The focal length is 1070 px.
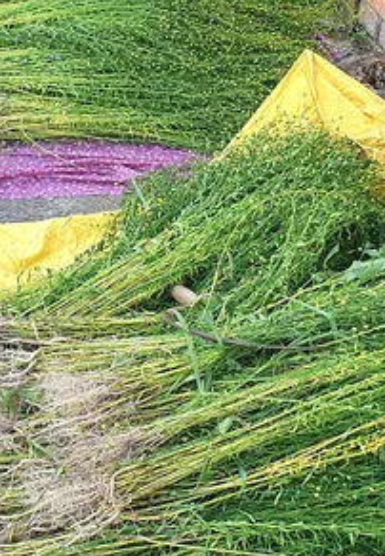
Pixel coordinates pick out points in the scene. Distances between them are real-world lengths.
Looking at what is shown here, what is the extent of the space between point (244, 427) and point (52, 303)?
782 mm

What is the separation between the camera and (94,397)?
240cm

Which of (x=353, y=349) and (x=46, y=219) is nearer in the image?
(x=353, y=349)

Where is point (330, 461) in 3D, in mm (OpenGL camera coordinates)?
(267, -351, -2102)

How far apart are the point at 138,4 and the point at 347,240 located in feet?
5.92

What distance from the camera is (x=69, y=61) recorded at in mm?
4005

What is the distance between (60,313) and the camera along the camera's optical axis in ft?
8.96

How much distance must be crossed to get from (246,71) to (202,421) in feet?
6.56

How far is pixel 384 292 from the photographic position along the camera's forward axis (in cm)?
239

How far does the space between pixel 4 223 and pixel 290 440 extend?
5.40 feet

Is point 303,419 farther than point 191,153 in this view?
No

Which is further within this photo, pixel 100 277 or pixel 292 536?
pixel 100 277

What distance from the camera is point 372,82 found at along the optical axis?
3684mm

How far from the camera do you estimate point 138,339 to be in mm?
2530

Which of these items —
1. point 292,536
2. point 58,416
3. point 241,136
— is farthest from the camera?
point 241,136

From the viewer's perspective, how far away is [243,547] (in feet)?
6.77

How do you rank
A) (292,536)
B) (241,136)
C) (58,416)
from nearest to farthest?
(292,536) < (58,416) < (241,136)

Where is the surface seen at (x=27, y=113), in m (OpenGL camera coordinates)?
(-0.60, 0.60, -3.89)

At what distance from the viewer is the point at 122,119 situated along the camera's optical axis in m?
3.82

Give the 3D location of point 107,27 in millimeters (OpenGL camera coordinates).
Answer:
(-327, 961, -4069)

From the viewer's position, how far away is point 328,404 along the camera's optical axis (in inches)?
83.9

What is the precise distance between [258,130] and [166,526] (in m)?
1.61

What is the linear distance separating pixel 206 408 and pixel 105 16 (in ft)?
7.58
